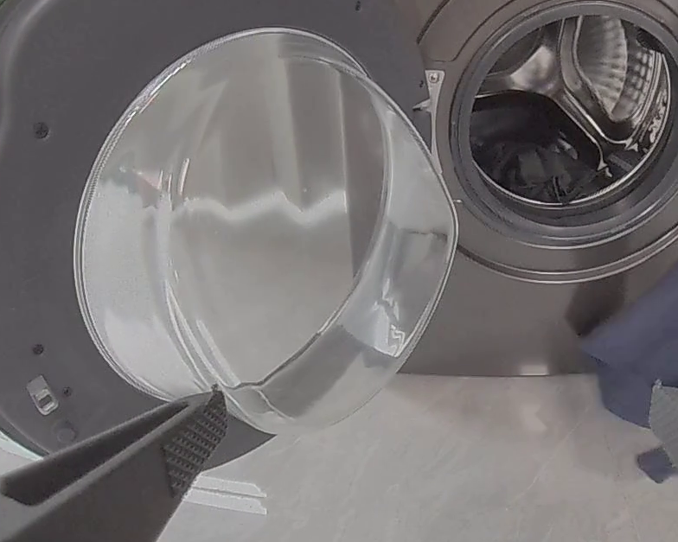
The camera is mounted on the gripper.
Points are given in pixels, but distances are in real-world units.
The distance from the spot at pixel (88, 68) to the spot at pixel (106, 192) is 7 cm.
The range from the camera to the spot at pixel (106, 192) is 23 cm.
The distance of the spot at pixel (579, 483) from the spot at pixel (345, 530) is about 34 cm.
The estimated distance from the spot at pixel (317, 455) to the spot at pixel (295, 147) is 54 cm.
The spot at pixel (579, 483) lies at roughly 59 cm from the camera.
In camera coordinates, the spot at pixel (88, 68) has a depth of 20 cm.
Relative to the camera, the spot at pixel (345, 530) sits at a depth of 60 cm.
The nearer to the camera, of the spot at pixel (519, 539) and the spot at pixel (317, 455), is the spot at pixel (519, 539).
